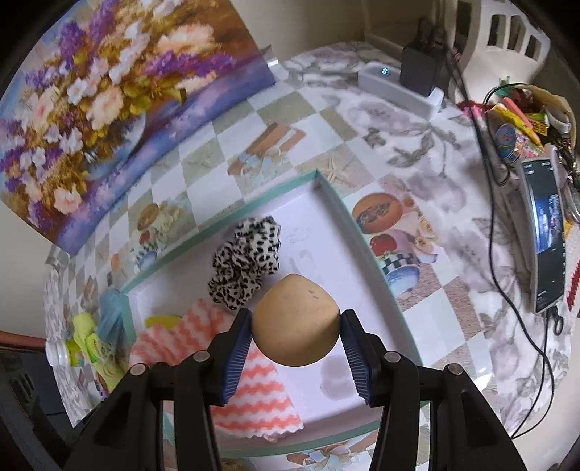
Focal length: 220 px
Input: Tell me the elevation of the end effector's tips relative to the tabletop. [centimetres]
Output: I'd estimate 6.8 centimeters.
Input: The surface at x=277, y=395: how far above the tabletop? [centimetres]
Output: It's 2.5 centimeters up.
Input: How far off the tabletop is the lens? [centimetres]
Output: The camera is at 19.8 centimeters.
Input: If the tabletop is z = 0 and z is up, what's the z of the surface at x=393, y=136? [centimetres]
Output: It's 0.0 centimeters up.
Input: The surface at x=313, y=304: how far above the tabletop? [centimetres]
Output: It's 8.7 centimeters up.
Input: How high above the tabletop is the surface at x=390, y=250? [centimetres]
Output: Its height is 0.0 centimeters.
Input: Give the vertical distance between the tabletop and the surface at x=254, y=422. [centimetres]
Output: Its height is 4.2 centimeters.
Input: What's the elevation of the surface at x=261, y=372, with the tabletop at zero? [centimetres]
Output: It's 2.4 centimeters up.
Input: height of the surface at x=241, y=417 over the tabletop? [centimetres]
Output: It's 4.5 centimeters up.
